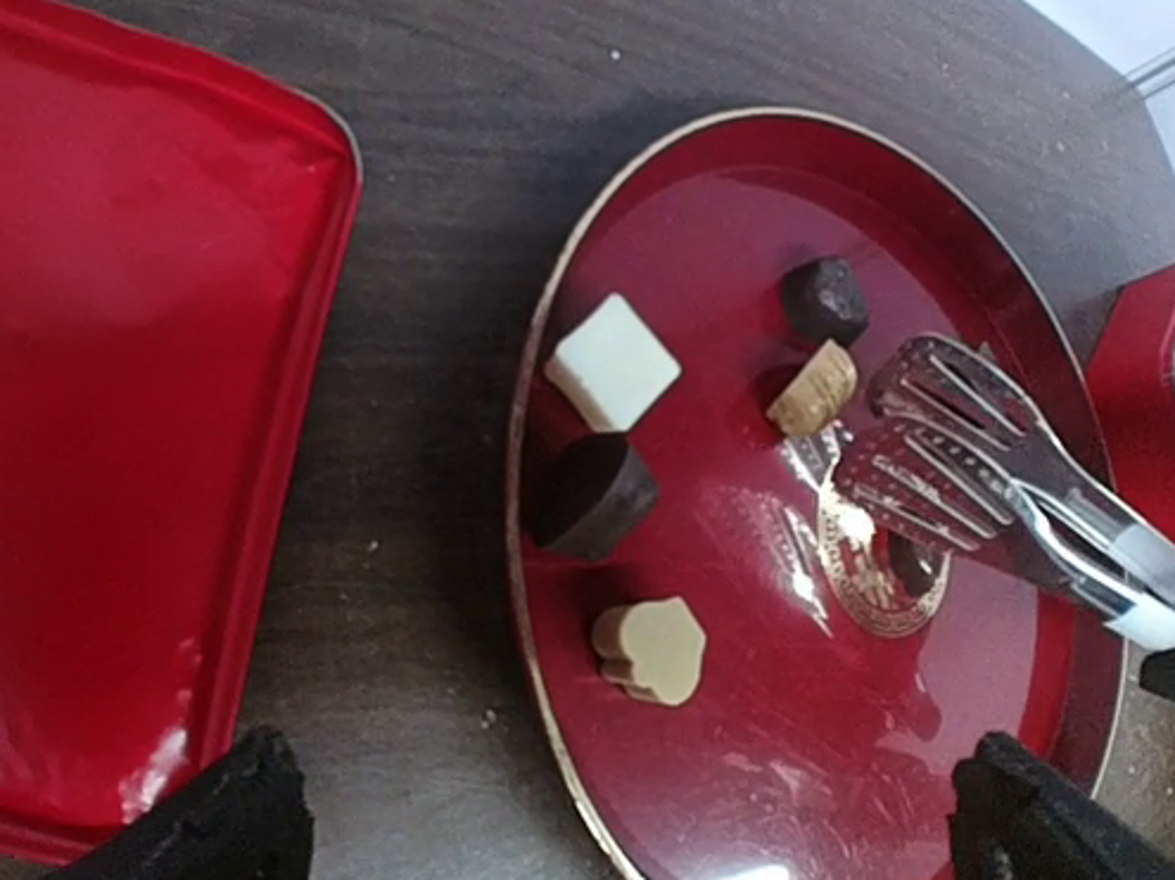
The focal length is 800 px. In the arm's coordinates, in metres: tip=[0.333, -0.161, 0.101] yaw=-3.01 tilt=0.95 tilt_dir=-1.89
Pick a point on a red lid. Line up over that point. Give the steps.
Red lid: at (98, 219)
Where the gripper would land: (419, 740)
Gap right in the image ≈ -0.094 m
Gap up in the image ≈ 0.106 m
Image right, in the arm's axes = (cos(yaw), sin(yaw)) = (cos(-3.01), sin(-3.01)) = (-0.991, -0.131)
Image up, in the arm's axes = (-sin(yaw), cos(yaw)) = (0.131, -0.991)
Move = gap right · image right + gap up · image up = -0.094 · (-0.991, -0.131) + 0.106 · (0.131, -0.991) = (0.107, -0.093) m
Goal = tip + move = (0.333, -0.161) + (0.107, -0.093) = (0.440, -0.254) m
Distance to move = √(0.107² + (-0.093)²) = 0.142 m
Lined up before moving (within 0.02 m)? 0.142 ≥ 0.02, so no
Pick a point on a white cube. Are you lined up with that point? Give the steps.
White cube: at (611, 364)
Where the gripper would land: (419, 740)
Gap right in the image ≈ 0.037 m
Gap up in the image ≈ 0.093 m
Image right, in the arm's axes = (cos(yaw), sin(yaw)) = (cos(-3.01), sin(-3.01)) = (-0.991, -0.131)
Image up, in the arm's axes = (-sin(yaw), cos(yaw)) = (0.131, -0.991)
Move = gap right · image right + gap up · image up = 0.037 · (-0.991, -0.131) + 0.093 · (0.131, -0.991) = (-0.024, -0.097) m
Goal = tip + move = (0.333, -0.161) + (-0.024, -0.097) = (0.309, -0.258) m
Distance to move = √((-0.024)² + (-0.097)²) = 0.100 m
Lined up (within 0.02 m)? 0.100 ≥ 0.02, so no
